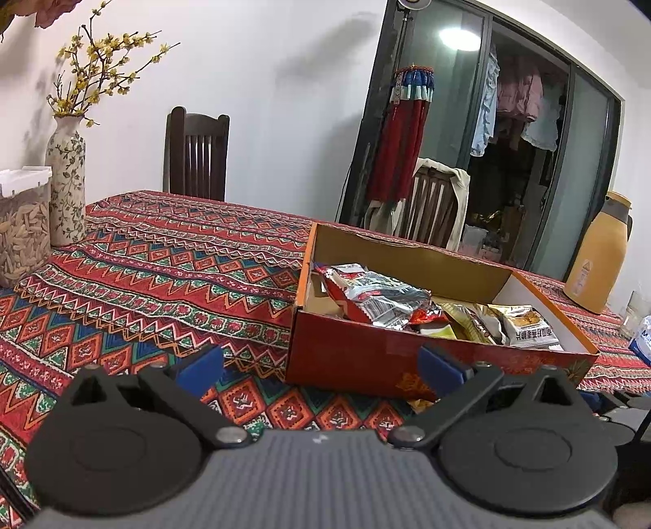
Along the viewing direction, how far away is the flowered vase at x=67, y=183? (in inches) approx. 11.8 in
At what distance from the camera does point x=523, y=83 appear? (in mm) approx. 1986 mm
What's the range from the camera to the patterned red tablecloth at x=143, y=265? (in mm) approx. 336 mm
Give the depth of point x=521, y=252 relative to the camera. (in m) approx. 2.856 m
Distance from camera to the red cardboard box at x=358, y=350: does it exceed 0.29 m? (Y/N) N
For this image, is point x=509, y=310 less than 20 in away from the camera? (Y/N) Y
